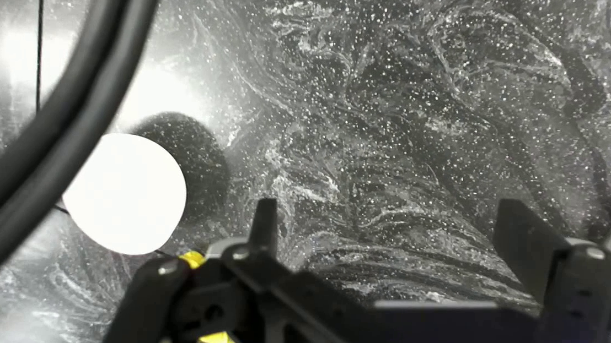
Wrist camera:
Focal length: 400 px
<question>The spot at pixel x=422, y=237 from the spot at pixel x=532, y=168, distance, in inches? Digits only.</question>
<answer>4.1</answer>
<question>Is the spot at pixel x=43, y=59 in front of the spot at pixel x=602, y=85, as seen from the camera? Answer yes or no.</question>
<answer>No.</answer>
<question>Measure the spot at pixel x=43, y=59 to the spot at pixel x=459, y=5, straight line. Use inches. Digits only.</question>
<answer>15.0</answer>
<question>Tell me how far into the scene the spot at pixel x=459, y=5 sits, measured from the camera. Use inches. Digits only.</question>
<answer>11.4</answer>
